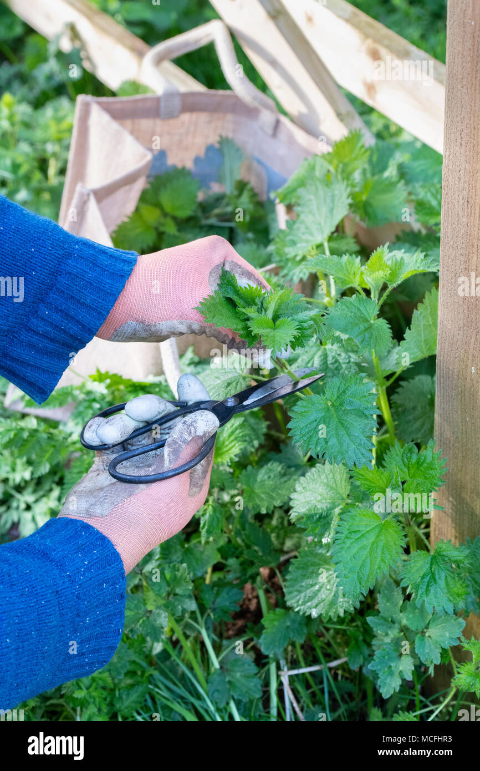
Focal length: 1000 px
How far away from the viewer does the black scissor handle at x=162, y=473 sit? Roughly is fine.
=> 75 cm.
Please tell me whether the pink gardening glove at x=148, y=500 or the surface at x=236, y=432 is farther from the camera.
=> The surface at x=236, y=432.
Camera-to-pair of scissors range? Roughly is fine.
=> 79 cm.
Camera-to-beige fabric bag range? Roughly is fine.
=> 120 cm.
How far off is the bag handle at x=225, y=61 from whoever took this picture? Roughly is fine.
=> 109 cm.
